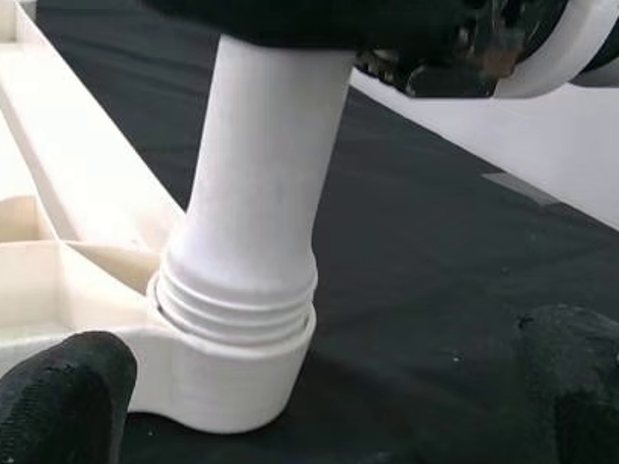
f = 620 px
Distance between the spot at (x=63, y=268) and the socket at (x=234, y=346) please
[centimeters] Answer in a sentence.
Taking depth into account, the spot at (x=63, y=268) and the socket at (x=234, y=346) are 5.2 centimeters apart.
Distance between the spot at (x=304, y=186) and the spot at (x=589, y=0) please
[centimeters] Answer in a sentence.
Taking depth into account, the spot at (x=304, y=186) and the spot at (x=589, y=0) are 7.3 centimeters apart.
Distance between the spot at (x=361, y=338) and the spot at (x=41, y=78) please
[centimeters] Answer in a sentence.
Taking depth into account, the spot at (x=361, y=338) and the spot at (x=41, y=78) are 23.9 centimeters apart.
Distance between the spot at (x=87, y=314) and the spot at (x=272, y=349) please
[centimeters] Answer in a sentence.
Taking depth into account, the spot at (x=87, y=314) and the spot at (x=272, y=349) are 5.2 centimeters apart.
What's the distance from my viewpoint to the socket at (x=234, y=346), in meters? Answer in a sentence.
Measured from the camera, the socket at (x=234, y=346) is 0.165 meters away.
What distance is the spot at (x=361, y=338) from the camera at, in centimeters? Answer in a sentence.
In this image, the depth of the spot at (x=361, y=338) is roughly 23.7 centimeters.
